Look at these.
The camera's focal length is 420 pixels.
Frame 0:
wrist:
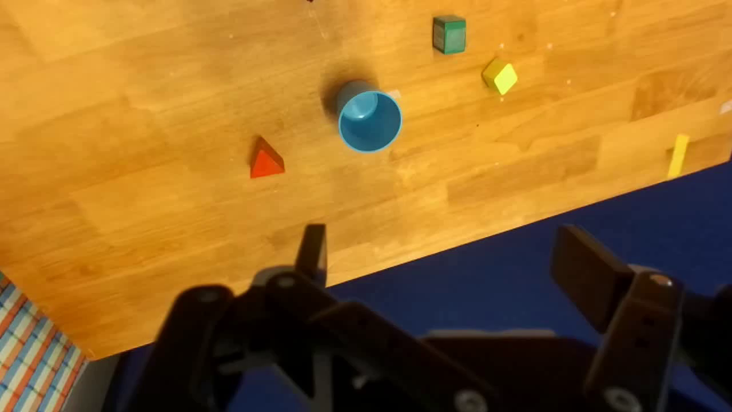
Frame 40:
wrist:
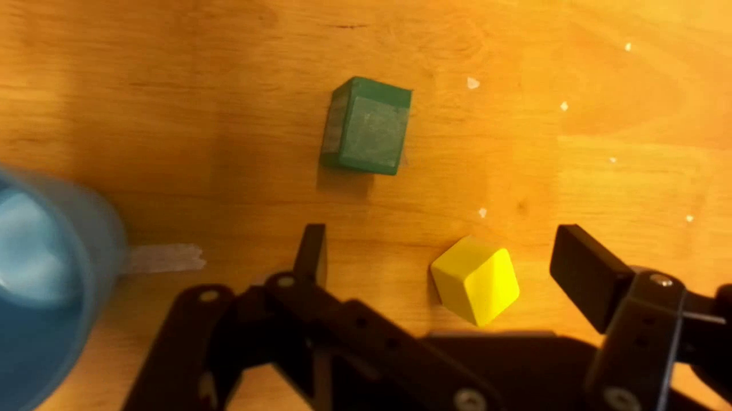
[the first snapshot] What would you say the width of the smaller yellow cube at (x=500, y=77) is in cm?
4.4 centimetres
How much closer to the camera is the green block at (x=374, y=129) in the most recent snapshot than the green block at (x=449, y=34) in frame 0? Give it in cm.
32.2 centimetres
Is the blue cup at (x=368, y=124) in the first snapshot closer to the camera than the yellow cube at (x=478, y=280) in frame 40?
No
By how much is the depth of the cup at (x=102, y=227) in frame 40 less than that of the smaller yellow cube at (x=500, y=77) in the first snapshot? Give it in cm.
39.8 centimetres
